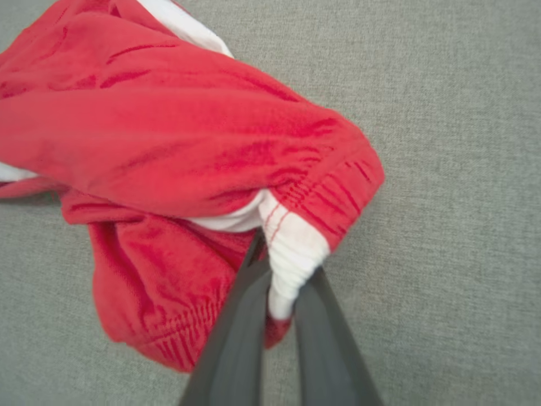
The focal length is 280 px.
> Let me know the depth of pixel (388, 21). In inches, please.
6.7 inches
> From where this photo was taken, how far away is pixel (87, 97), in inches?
5.1 inches
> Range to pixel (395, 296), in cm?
12.7 centimeters
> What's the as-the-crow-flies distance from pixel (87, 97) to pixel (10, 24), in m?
0.275 meters
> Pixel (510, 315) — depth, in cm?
11.6 centimeters
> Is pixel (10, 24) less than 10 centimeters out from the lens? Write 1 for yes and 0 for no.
0
